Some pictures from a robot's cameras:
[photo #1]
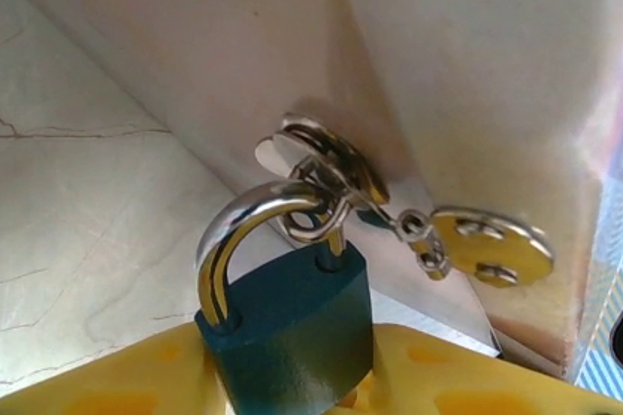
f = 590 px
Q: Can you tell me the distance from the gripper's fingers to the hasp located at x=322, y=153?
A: 1.5 inches
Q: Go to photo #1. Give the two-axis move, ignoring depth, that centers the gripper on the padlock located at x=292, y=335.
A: Left: 0.0 inches / up: 0.5 inches
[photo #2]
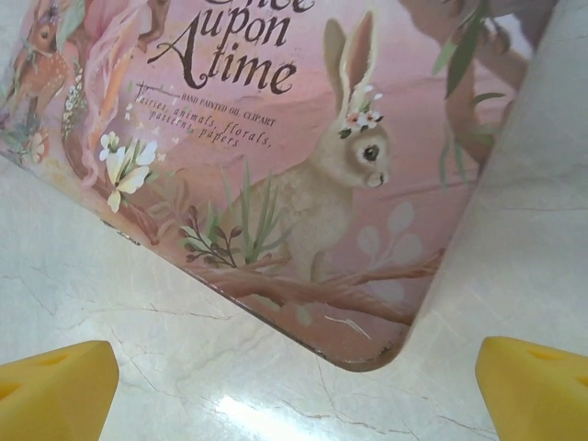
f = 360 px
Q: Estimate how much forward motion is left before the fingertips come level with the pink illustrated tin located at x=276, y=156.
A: 1.7 inches
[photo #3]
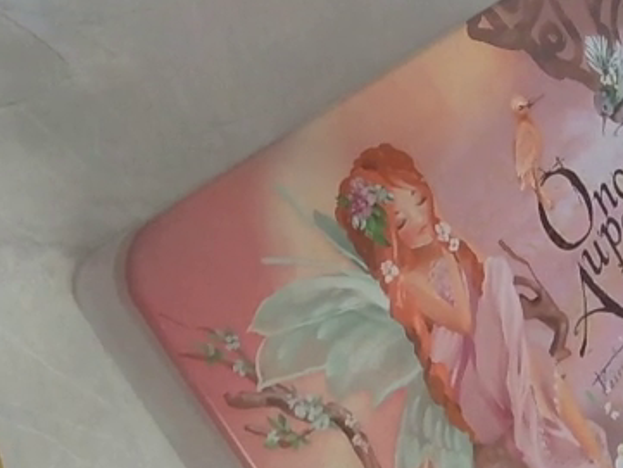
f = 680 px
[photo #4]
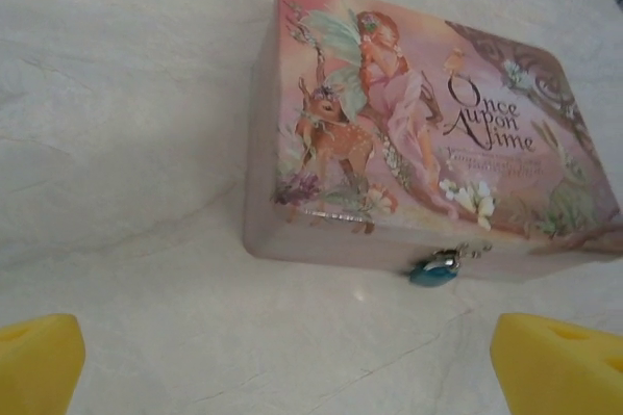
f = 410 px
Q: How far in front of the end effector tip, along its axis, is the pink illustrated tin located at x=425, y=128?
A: 6.8 inches
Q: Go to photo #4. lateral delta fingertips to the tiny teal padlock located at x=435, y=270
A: Right: 3.8 inches
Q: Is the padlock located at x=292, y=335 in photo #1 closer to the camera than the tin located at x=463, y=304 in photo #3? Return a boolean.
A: True
